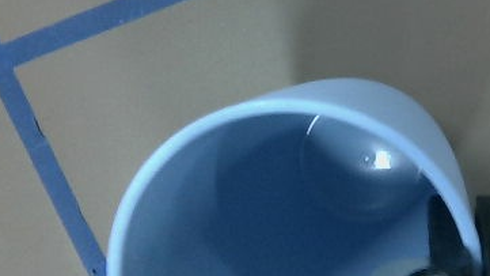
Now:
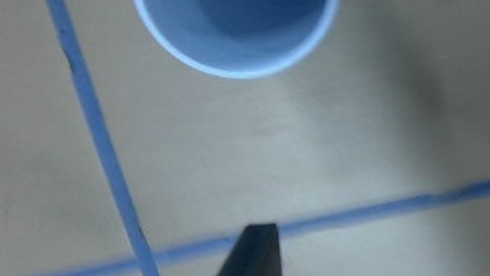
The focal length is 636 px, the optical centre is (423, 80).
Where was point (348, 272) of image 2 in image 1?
out of view
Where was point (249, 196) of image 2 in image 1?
out of view
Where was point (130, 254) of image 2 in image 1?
out of view
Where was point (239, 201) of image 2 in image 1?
out of view
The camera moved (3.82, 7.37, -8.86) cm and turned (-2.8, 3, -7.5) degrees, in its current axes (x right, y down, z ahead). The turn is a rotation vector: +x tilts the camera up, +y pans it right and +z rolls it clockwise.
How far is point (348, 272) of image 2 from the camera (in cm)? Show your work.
In image 1: out of view, so can't triangulate
Estimated depth ≈ 38.8 cm
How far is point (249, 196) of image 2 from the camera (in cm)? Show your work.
In image 1: out of view, so can't triangulate
Estimated depth ≈ 37.5 cm
